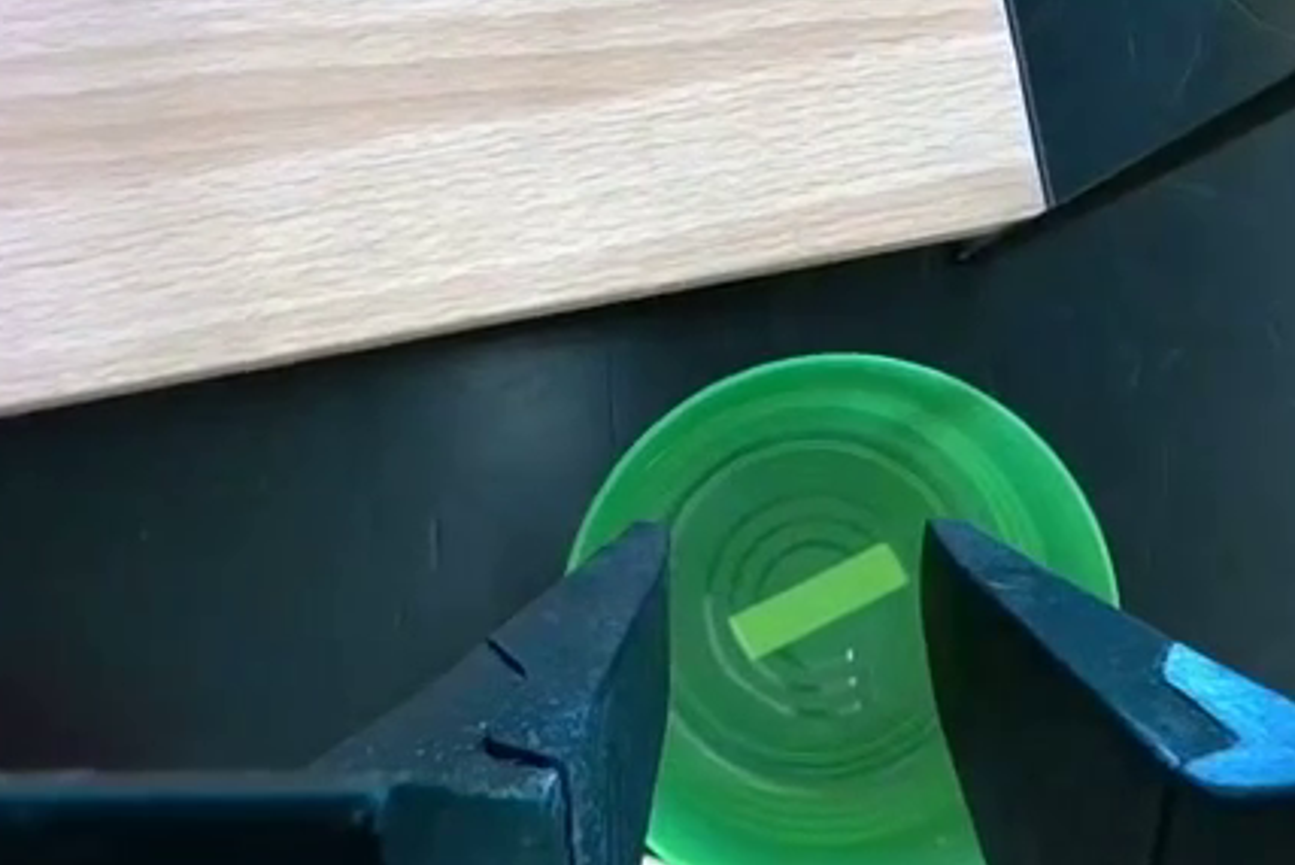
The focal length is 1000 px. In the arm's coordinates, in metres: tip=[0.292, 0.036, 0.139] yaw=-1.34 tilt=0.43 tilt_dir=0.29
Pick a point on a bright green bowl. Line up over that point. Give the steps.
Bright green bowl: pixel (841, 620)
Going straight down, the gripper lands at: (788, 522)
Gap right in the picture ≈ 0.013 m
Gap up in the picture ≈ -0.025 m
Picture right, in the arm's axes = (cos(yaw), sin(yaw)) = (cos(-1.34), sin(-1.34)) = (0.229, -0.973)
Picture up, in the arm's axes = (-sin(yaw), cos(yaw)) = (0.973, 0.229)
Move = gap right × picture right + gap up × picture up = 0.013 × (0.229, -0.973) + (-0.025) × (0.973, 0.229) = (-0.021, -0.018) m
Target = tip + move = (0.292, 0.036) + (-0.021, -0.018) = (0.271, 0.018) m
Length of the move = √((-0.021)² + (-0.018)²) = 0.028 m
Lined up to begin with (within 0.02 m)? 0.028 ≥ 0.02, so no
